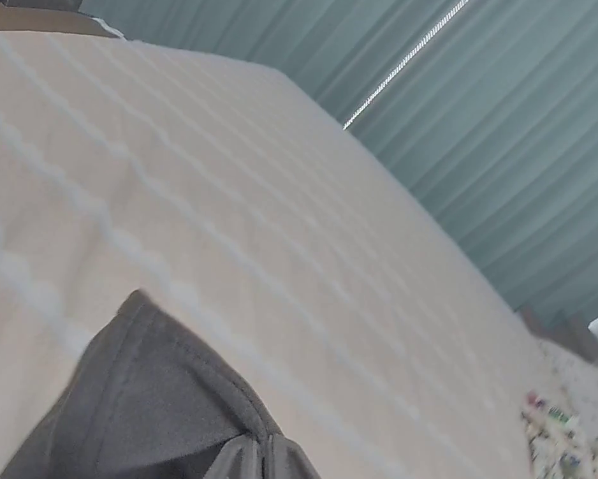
Operator: If I'm looking through this camera, how far away is pixel [530, 118] (m)? Number only.
Robot: 1.27
Operator: From this vantage point, how far off is pixel [450, 27] (m)? Number only.
Robot: 1.21
Operator: What's the depth of pixel [381, 380] in this frame (m)? Number only.
Robot: 0.31
Operator: Range to pixel [23, 217] (m)? Number only.
Robot: 0.17
Operator: Could you estimate how far pixel [150, 57] is from the camera (m)? Number only.
Robot: 0.48
